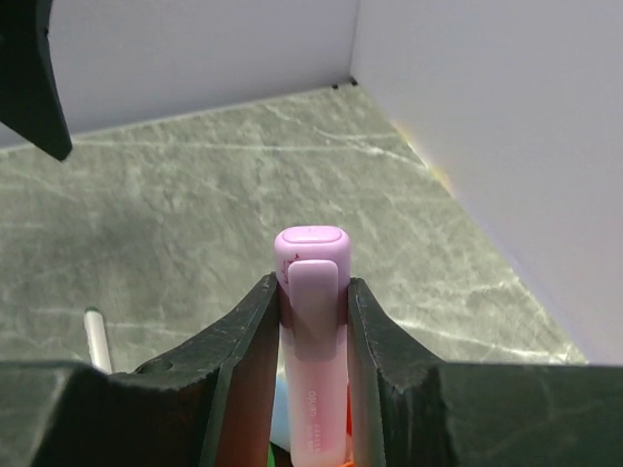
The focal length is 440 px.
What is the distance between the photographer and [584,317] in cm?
33.8

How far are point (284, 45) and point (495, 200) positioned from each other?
0.345 m

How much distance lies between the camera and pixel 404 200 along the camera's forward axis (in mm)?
448

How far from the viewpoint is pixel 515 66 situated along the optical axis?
0.348 metres

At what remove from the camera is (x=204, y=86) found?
0.574m

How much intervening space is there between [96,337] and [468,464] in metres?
0.354

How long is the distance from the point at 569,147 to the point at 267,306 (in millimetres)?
299

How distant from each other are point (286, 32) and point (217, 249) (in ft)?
1.059

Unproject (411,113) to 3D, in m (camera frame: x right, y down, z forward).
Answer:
(0.118, -0.141, 0.511)

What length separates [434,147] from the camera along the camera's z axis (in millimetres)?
481

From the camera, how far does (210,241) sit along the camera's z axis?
1.339ft

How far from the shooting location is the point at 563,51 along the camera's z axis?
303 mm

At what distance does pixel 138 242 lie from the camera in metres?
0.406

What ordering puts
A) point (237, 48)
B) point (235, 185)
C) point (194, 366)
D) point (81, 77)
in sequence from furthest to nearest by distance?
point (237, 48) > point (81, 77) > point (235, 185) > point (194, 366)

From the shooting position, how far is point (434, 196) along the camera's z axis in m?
0.454

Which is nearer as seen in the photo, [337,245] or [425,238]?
[337,245]

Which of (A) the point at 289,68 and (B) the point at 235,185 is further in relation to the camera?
(A) the point at 289,68

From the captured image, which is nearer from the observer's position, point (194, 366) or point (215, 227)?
point (194, 366)

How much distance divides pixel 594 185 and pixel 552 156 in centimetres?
4.2

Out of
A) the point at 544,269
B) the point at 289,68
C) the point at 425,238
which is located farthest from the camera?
the point at 289,68

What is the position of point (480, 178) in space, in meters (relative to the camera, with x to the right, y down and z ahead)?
(0.165, -0.054, 0.420)

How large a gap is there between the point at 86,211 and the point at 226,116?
20.0cm

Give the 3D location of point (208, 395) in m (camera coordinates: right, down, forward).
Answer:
(-0.015, 0.023, 0.062)
